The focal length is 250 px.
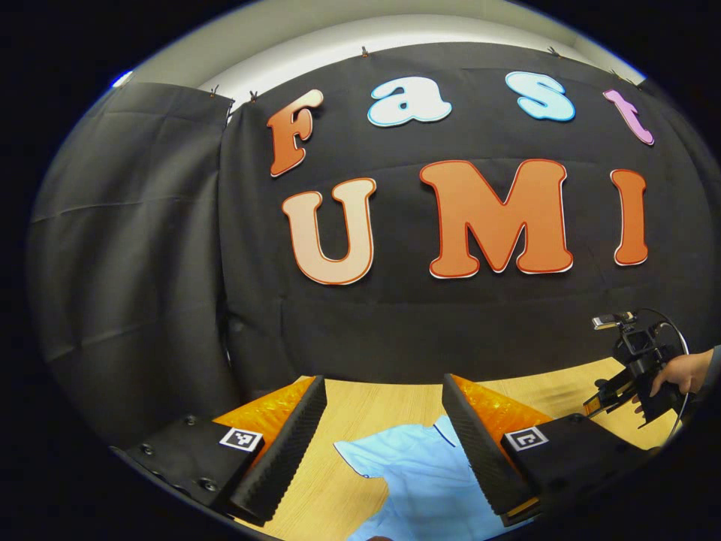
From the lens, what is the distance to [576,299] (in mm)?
436

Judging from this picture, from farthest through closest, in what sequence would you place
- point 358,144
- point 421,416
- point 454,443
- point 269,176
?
1. point 269,176
2. point 358,144
3. point 421,416
4. point 454,443

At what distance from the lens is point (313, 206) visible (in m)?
0.667

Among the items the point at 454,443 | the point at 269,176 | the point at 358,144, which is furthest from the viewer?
the point at 269,176

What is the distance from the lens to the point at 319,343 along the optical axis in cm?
74.2

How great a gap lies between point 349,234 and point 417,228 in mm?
182

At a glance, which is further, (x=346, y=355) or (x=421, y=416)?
(x=346, y=355)

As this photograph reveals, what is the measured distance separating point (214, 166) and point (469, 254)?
0.990 metres

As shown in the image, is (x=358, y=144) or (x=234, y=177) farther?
(x=234, y=177)

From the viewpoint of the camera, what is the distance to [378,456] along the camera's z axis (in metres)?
0.363

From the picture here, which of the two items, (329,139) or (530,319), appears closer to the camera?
(530,319)

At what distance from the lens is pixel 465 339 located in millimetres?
582

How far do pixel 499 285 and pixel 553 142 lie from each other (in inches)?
18.44

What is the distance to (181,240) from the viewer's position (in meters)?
0.656

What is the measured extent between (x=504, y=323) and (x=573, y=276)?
0.238 meters

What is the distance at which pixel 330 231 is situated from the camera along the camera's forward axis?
66.0 cm

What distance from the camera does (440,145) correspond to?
1.664ft

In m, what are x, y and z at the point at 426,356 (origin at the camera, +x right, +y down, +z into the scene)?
(0.187, 0.280, 0.629)

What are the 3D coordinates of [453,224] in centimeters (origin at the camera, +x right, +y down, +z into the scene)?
(21.5, -12.5, 52.3)

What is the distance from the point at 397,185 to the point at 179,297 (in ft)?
2.576

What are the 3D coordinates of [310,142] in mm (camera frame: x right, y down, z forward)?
(-165, -452, 643)

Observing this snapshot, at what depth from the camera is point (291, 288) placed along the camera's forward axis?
2.445ft

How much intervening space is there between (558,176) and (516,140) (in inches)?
5.86
